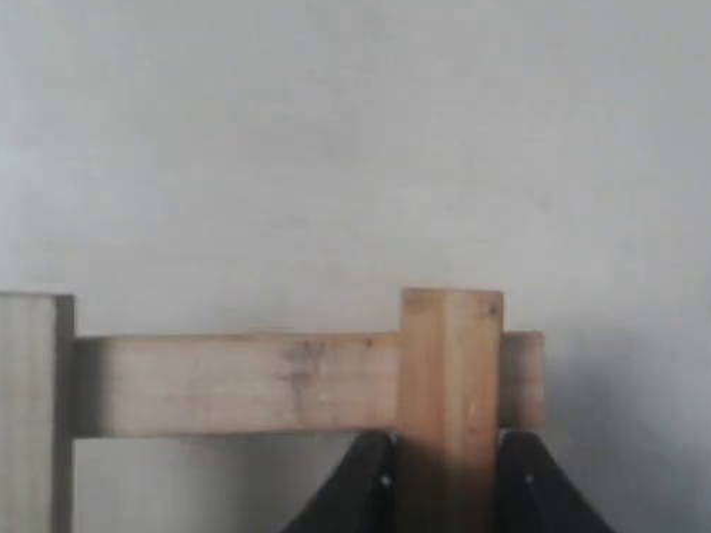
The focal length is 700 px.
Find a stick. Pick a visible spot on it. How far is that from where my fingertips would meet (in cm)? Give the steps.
Where the fingertips would meet: at (449, 488), depth ≈ 12.0 cm
Stick: at (451, 327), depth ≈ 10.3 cm
Ahead = object depth - fingertip depth = 10.3 - 12.0 = -1.7 cm
Right of the fingertips ≈ 0.0 cm
Down from the fingertips ≈ -2.8 cm
Straight-line distance = √(ahead² + right² + down²) = √((-1.7)² + 0.0² + (-2.8)²) = 3.3 cm
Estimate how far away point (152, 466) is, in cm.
16.3
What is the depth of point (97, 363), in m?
0.106
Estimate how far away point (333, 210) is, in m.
0.165
